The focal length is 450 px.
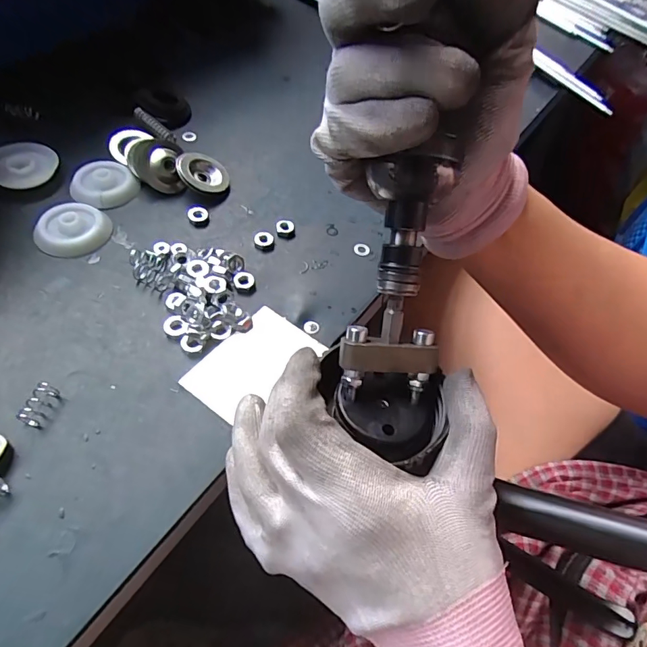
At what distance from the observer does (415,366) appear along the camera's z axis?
0.202 m

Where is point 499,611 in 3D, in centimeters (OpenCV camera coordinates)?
(6.8, 11.1, 17.5)

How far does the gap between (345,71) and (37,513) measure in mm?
239

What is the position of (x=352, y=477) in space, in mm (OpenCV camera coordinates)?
(11, 59, 174)

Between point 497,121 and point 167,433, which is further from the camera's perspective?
point 167,433

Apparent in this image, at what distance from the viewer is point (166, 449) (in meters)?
0.242

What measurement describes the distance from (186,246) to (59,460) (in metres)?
0.159

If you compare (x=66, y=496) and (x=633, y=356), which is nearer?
(x=66, y=496)

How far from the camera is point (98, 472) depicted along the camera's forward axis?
0.232 metres

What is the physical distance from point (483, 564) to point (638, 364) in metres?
0.182

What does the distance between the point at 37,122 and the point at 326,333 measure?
12.59 inches

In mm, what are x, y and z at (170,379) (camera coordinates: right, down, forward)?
(-89, 33, 265)

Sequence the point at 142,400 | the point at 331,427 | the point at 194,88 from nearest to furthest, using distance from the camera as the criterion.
the point at 331,427 < the point at 142,400 < the point at 194,88

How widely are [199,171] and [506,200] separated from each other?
0.240 m

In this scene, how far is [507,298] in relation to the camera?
272 millimetres

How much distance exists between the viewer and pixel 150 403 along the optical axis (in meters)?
0.254

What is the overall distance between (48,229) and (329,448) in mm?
258

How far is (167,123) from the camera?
39.9 cm

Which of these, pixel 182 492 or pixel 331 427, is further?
pixel 182 492

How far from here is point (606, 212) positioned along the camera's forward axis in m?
0.944

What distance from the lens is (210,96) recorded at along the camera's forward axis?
1.483ft

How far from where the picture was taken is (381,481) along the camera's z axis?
0.177 m

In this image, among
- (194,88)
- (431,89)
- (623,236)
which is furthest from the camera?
(623,236)
